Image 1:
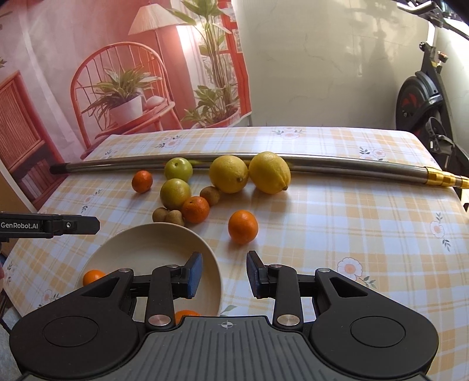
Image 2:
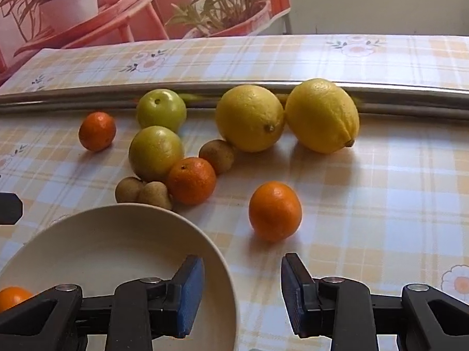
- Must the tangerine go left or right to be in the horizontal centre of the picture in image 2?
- right
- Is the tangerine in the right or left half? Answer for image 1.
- left
